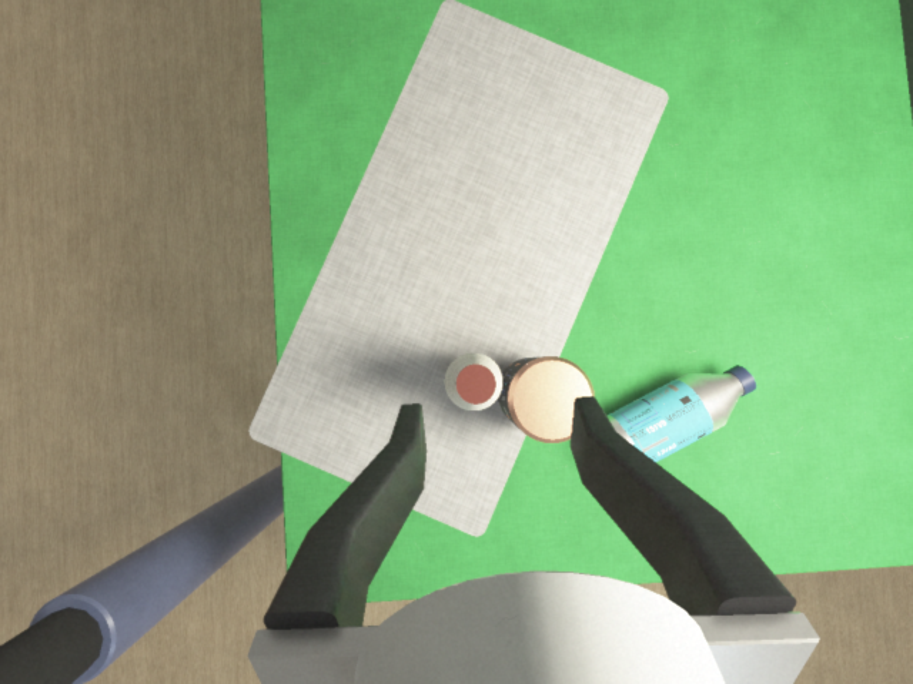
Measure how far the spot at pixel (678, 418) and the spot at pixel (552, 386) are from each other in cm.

About 14.3 cm

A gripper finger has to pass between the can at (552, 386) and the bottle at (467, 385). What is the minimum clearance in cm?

About 0.7 cm

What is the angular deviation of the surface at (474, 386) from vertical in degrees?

About 90°

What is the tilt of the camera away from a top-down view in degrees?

About 3°

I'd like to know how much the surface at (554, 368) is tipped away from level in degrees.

About 2°

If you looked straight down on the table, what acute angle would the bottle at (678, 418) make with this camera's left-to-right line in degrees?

About 27°

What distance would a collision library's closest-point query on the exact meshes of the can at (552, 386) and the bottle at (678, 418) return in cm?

About 3.1 cm

